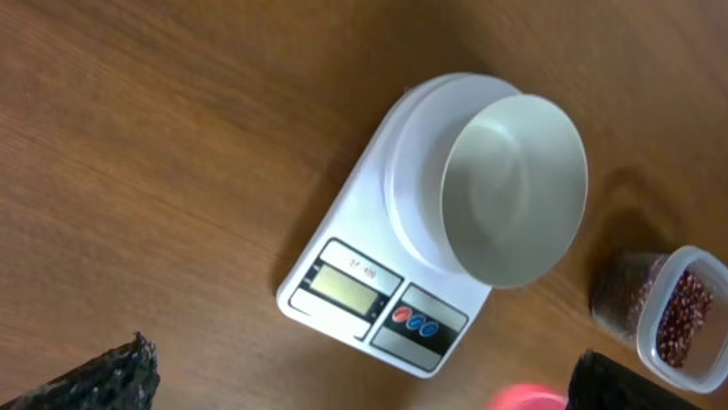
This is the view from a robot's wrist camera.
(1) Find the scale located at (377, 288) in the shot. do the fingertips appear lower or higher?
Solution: lower
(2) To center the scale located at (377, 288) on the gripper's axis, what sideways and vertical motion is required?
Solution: 5 millimetres right and 113 millimetres down
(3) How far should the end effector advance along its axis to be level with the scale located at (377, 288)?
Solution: 190 millimetres
